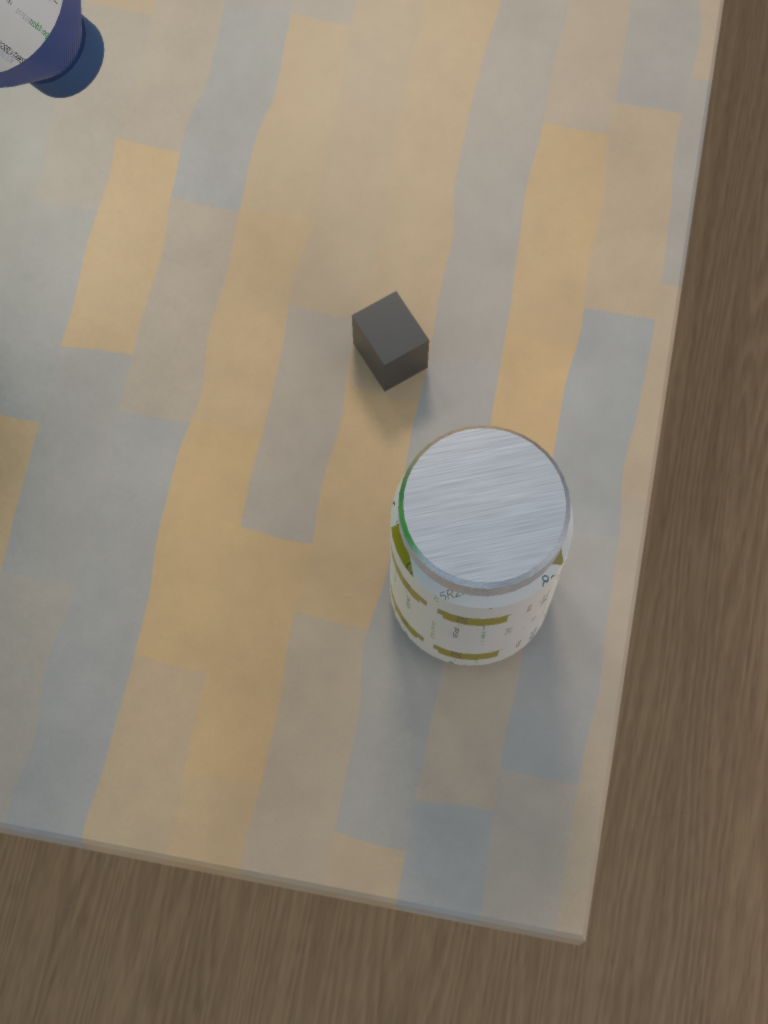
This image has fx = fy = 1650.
Check: the jar located at (478, 544) nearer than 300mm to camera?
Answer: no
Check: the block located at (390, 341) nearer than 500mm to camera?
Answer: no
Check: point (708, 983) nearer than 3000mm to camera?
Answer: yes
Check: point (1, 976) nearer than 500mm to camera?
Answer: no
Check: point (59, 90) nearer than 330mm to camera?
Answer: no
Check: point (516, 518) nearer than 1300mm to camera?
Answer: yes
